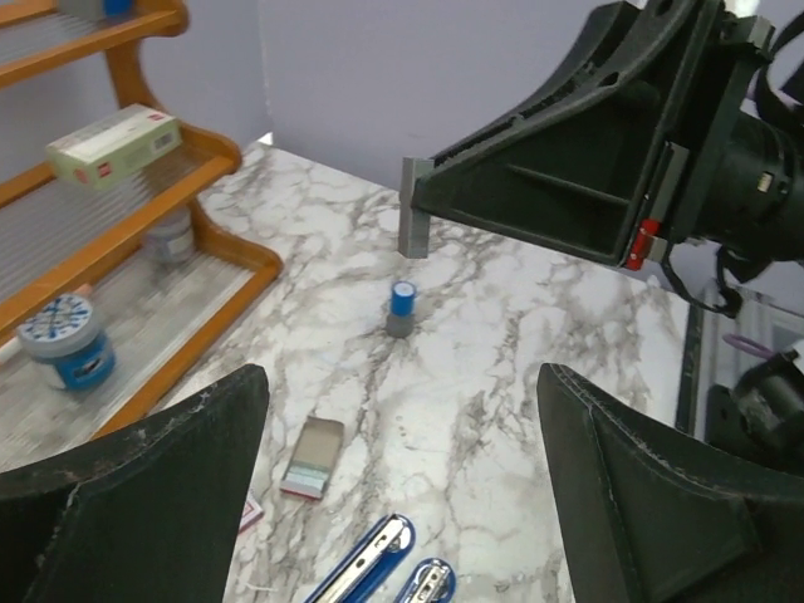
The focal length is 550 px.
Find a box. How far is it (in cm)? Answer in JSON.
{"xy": [102, 153], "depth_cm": 49.9}
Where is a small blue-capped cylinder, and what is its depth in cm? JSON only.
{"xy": [401, 304], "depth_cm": 60.7}
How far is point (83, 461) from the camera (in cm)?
8.2
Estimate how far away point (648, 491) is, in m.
0.078
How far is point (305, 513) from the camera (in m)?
0.478
